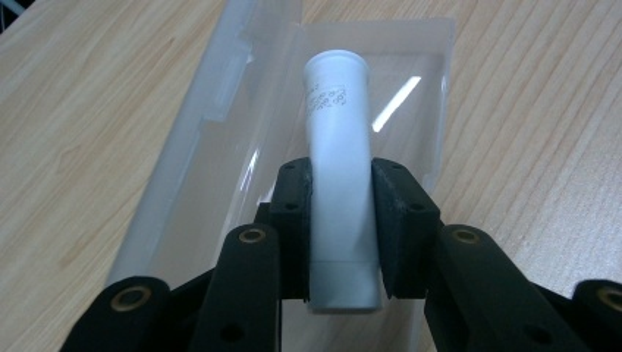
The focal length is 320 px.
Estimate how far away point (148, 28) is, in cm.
22.5
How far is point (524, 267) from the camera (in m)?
0.112
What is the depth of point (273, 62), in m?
0.180
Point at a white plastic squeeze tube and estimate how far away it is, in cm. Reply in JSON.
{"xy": [344, 285], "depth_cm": 8.8}
